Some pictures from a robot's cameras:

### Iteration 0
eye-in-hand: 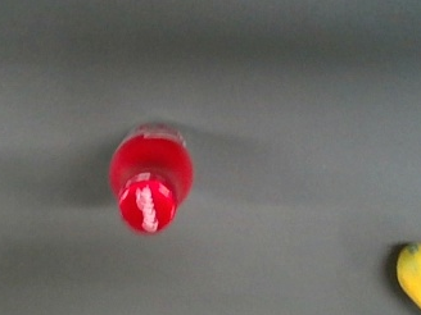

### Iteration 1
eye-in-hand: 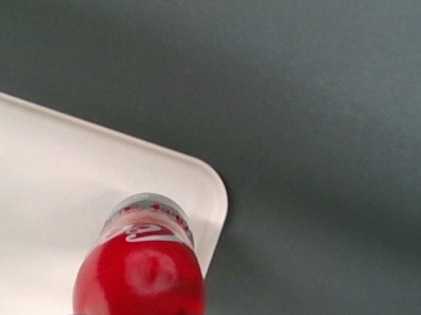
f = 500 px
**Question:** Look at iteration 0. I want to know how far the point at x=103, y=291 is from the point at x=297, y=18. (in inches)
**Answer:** approximately 10.7in

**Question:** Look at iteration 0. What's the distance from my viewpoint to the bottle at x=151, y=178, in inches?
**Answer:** approximately 8.9in

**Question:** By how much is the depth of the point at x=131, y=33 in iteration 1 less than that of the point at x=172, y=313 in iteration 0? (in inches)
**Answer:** 2.5in

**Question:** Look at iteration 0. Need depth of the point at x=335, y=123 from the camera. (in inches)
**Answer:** approximately 16.1in

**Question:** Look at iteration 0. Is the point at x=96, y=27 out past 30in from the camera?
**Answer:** no

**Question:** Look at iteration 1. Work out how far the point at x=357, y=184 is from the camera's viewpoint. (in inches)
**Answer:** approximately 14.8in

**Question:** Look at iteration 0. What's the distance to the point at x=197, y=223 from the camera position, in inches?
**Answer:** approximately 16.2in

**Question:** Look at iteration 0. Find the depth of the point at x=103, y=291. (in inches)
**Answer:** approximately 16.2in

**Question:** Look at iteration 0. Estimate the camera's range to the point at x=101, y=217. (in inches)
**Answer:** approximately 15.8in

